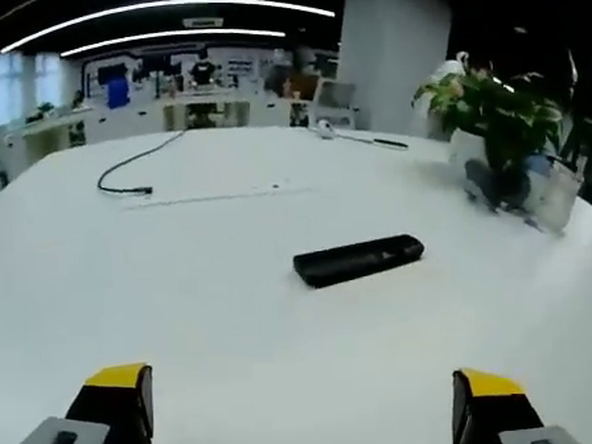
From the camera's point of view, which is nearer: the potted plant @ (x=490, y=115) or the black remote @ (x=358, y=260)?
the black remote
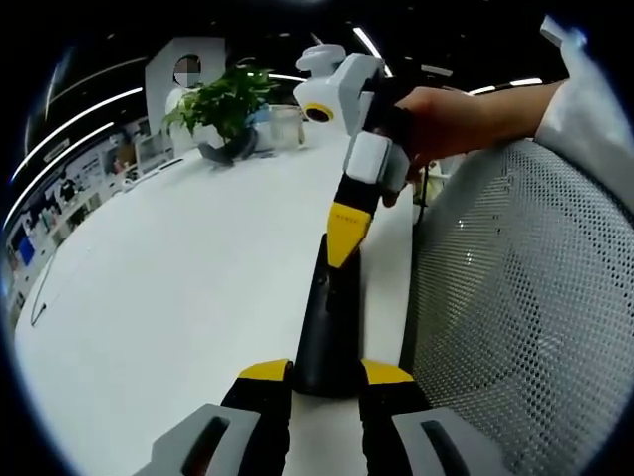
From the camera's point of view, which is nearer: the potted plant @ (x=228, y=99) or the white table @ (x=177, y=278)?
the white table
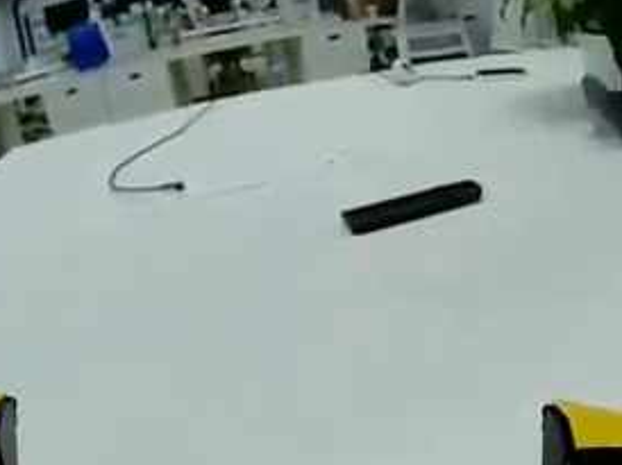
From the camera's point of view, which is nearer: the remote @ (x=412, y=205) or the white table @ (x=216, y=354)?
the white table
